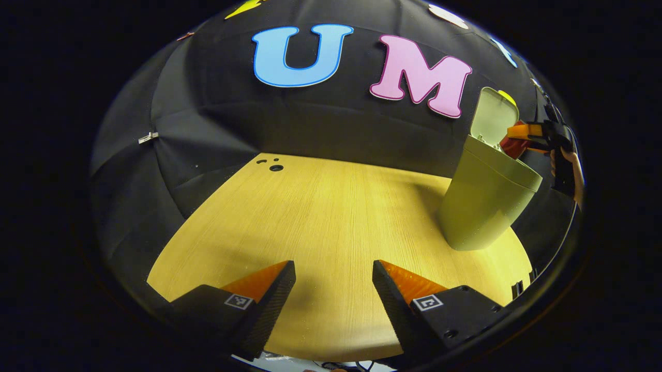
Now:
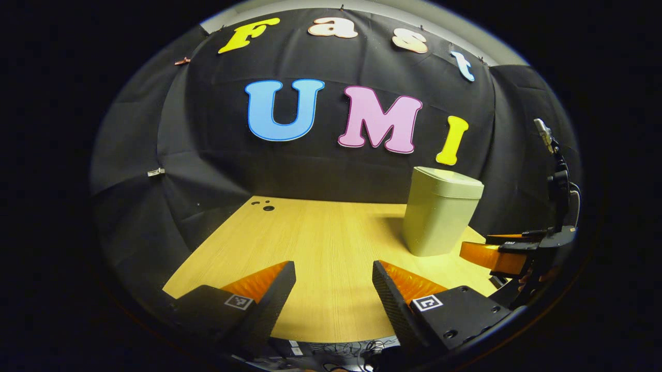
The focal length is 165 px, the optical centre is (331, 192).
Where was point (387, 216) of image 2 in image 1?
[423, 188]
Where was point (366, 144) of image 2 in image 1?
[406, 98]
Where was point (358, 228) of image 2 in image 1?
[385, 199]
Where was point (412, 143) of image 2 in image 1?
[459, 108]
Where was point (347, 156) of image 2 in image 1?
[379, 110]
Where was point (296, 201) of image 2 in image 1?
[311, 161]
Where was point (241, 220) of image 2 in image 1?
[241, 184]
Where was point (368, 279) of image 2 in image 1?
hidden
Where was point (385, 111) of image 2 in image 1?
[430, 66]
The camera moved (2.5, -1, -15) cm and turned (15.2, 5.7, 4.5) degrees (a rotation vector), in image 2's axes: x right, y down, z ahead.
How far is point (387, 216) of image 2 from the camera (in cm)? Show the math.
In image 1: (423, 188)
Lens distortion: too large to triangulate
Estimated depth ~ 74.8 cm
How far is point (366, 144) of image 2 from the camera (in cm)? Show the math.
In image 1: (406, 98)
Lens distortion: too large to triangulate
Estimated depth ~ 69.5 cm
